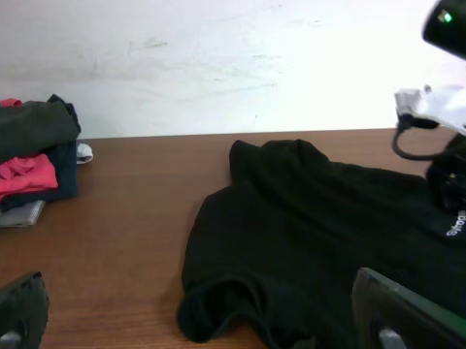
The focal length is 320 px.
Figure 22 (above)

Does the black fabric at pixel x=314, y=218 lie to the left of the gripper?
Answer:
No.
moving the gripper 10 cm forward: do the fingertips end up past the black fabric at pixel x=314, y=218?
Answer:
No.
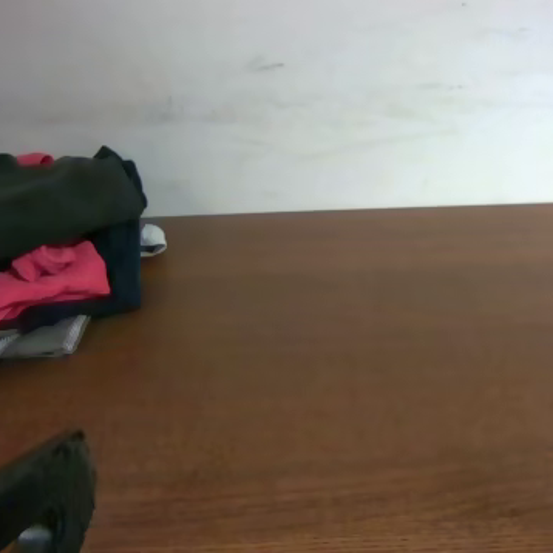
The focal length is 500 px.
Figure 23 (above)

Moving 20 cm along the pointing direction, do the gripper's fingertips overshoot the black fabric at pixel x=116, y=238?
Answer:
No.
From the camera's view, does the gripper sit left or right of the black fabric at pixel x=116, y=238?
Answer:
Right.
